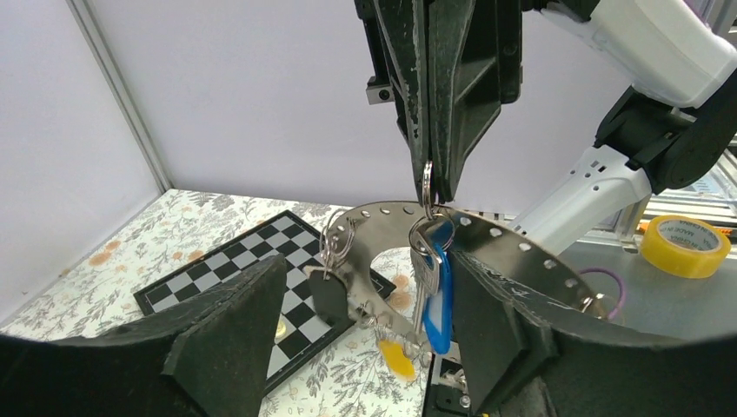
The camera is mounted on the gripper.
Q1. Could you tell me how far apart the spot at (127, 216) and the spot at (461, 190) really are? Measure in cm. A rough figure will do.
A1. 75

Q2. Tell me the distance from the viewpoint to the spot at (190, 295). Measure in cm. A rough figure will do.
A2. 62

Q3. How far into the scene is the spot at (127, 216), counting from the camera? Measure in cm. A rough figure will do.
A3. 85

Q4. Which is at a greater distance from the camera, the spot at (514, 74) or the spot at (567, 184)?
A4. spot at (567, 184)

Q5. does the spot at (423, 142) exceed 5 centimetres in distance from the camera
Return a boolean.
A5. True

